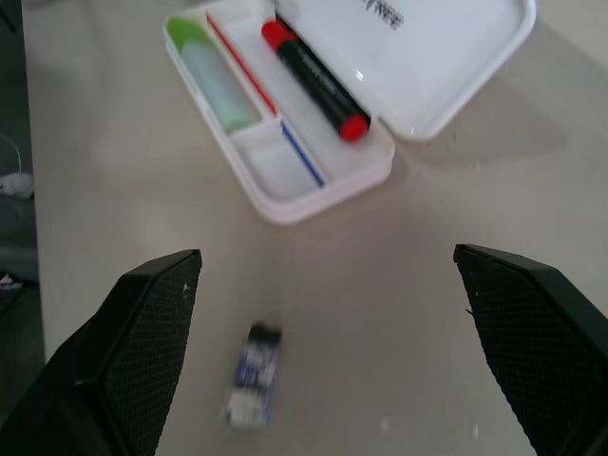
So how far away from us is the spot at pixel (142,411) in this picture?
~6.4 centimeters
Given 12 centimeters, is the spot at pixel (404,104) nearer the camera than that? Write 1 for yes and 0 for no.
0
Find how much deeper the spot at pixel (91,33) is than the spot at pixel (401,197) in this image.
~9.0 centimeters
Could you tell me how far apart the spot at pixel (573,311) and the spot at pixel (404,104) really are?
~18.4 centimeters
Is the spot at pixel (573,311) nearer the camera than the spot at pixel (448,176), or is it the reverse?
the spot at pixel (573,311)
